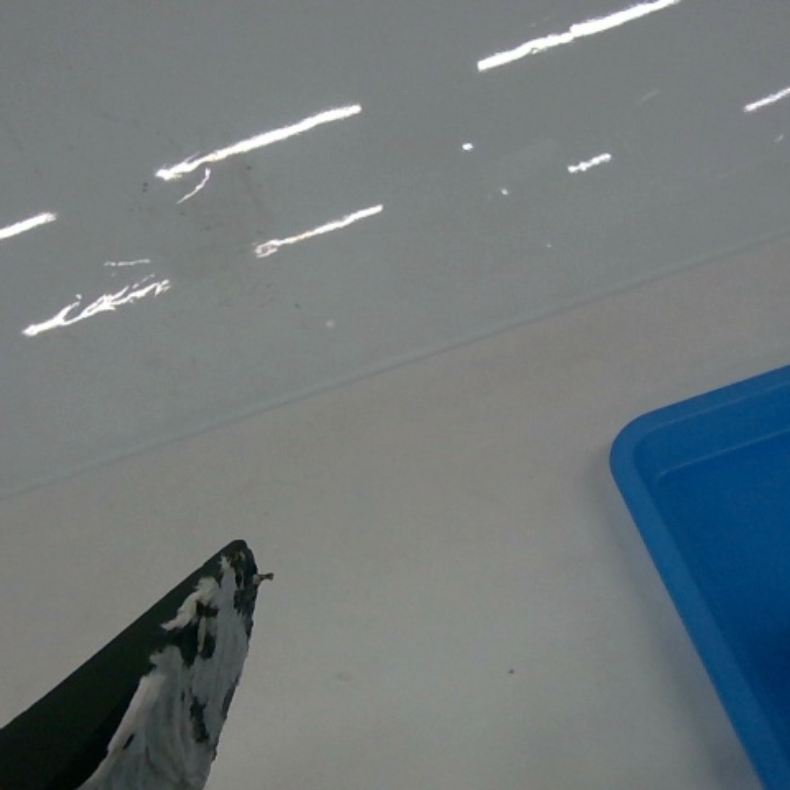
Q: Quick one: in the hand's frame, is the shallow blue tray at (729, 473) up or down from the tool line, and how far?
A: It's 15.1cm down.
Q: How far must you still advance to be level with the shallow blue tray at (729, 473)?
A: Roughly 23.2cm ahead of the tips.
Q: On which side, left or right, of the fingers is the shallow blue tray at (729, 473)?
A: I'd say right.
